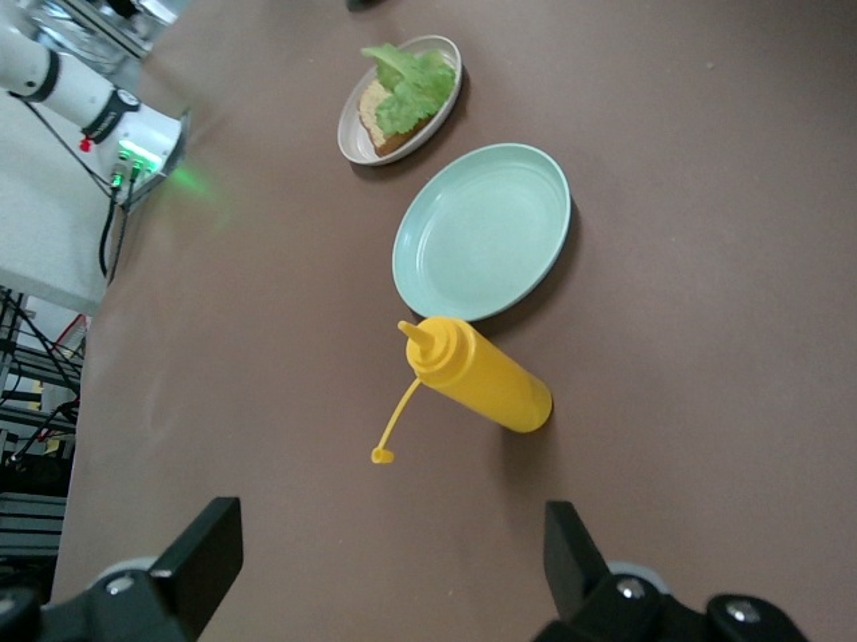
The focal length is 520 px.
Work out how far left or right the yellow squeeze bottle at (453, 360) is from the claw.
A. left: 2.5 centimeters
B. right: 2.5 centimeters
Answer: B
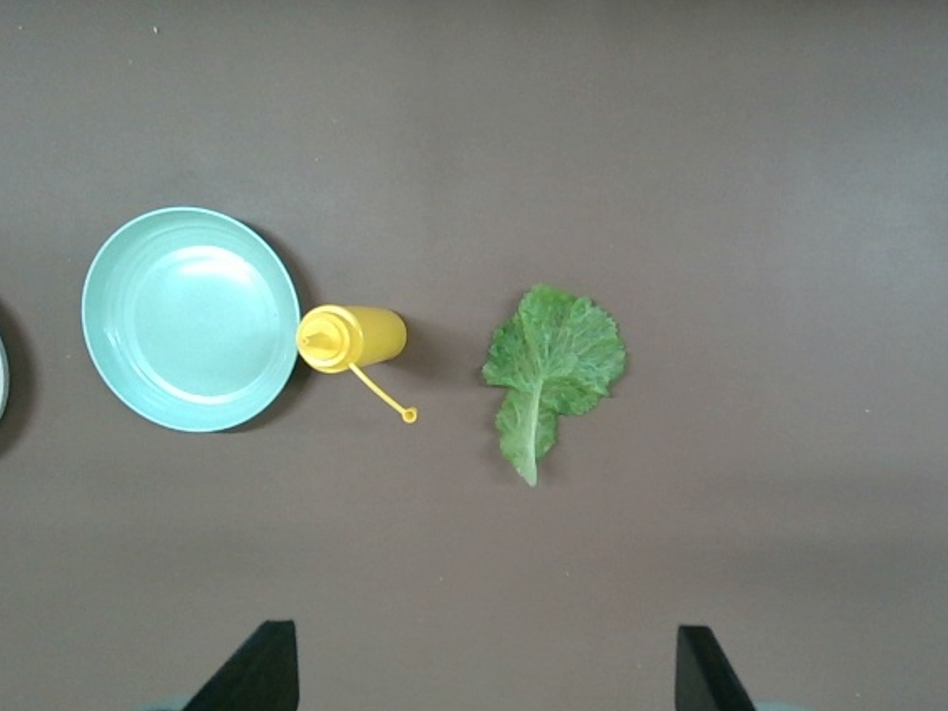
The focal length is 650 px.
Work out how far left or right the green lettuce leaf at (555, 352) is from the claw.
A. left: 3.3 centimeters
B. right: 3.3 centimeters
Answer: B
